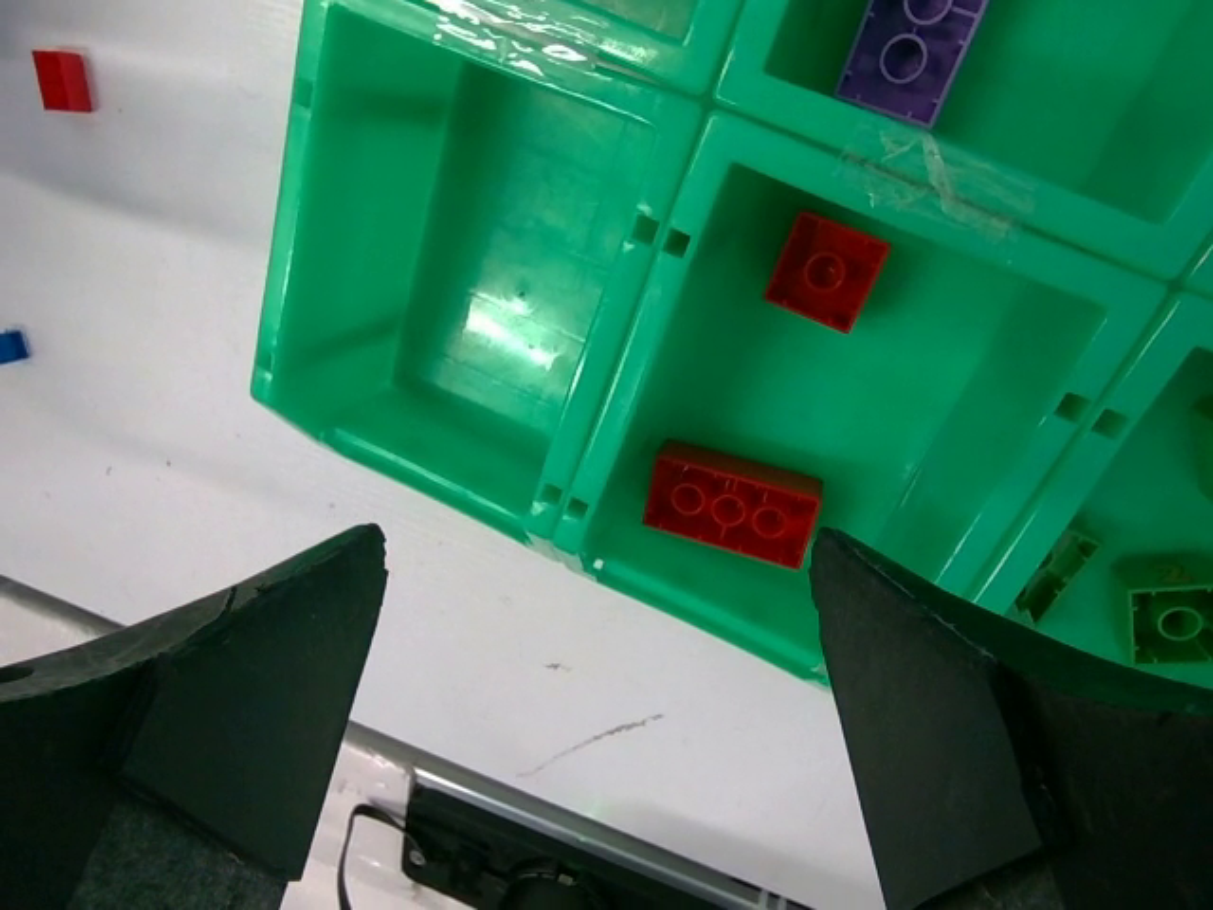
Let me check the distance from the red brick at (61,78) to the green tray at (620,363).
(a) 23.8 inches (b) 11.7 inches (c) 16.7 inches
b

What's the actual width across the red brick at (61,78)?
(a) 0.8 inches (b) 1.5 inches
a

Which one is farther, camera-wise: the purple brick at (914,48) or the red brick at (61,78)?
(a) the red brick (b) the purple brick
a

